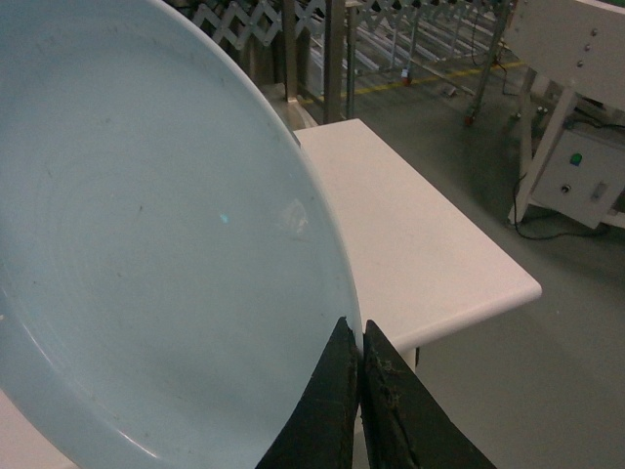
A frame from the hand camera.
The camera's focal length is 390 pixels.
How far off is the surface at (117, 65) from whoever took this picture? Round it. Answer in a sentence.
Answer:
From the lens, the surface at (117, 65) is about 11 cm away.
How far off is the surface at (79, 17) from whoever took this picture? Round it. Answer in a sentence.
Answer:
From the lens, the surface at (79, 17) is about 10 cm away.
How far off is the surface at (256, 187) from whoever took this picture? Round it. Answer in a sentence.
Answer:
From the lens, the surface at (256, 187) is about 10 cm away.
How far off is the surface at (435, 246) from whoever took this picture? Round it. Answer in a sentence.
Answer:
From the lens, the surface at (435, 246) is about 53 cm away.
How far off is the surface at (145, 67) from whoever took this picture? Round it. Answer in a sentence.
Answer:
From the lens, the surface at (145, 67) is about 11 cm away.
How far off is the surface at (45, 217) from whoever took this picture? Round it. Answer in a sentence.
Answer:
From the lens, the surface at (45, 217) is about 14 cm away.
